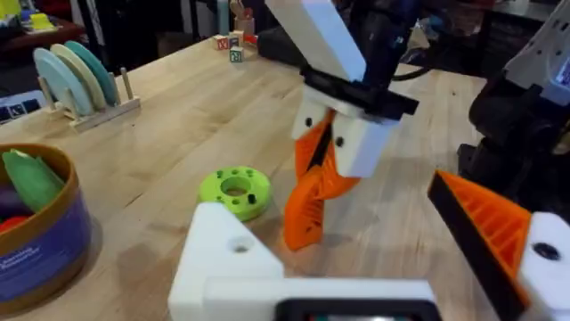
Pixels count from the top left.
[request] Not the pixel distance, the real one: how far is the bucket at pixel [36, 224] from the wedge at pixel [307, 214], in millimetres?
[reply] The straight-line distance between the bucket at pixel [36, 224] and the wedge at pixel [307, 214] is 231 mm.
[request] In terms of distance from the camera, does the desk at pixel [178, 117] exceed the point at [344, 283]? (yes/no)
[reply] Yes
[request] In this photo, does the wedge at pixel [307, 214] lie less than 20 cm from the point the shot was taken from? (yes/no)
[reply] No
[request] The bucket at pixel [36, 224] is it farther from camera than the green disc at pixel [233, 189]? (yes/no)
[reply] No
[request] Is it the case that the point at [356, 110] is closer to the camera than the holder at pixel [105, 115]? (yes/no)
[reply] Yes
